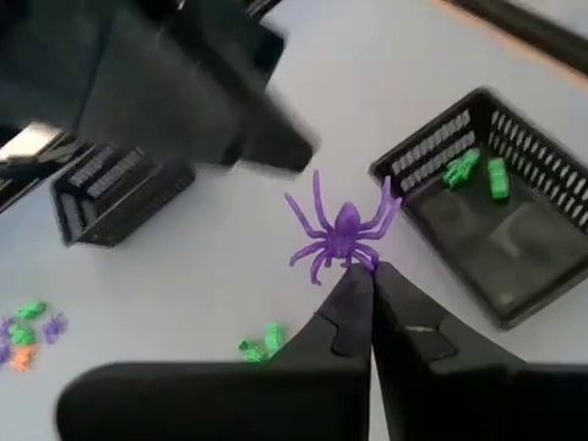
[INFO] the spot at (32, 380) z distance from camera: 442mm.
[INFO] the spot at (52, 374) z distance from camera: 434mm.
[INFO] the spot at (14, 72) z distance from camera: 101mm.
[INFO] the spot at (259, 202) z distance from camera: 415mm.
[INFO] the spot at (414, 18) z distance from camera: 432mm.
